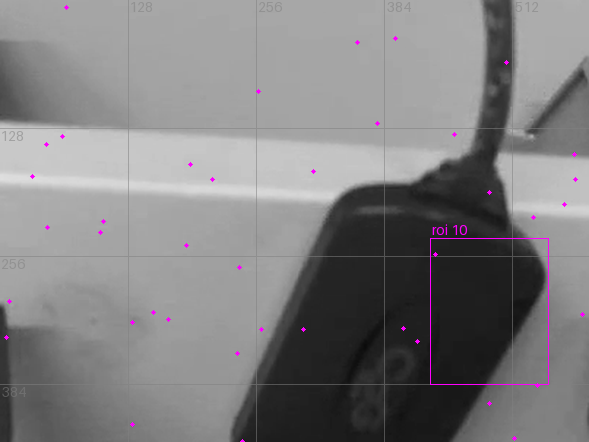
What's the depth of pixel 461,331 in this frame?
Roughly 15.6 centimetres.
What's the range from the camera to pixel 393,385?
Roughly 15.9 centimetres.
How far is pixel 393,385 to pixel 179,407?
Roughly 3.8 centimetres.
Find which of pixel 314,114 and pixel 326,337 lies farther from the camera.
Pixel 314,114.
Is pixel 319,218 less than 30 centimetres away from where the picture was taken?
Yep.
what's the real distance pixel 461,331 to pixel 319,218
Roughly 2.6 centimetres.
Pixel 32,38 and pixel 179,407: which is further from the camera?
Pixel 32,38.
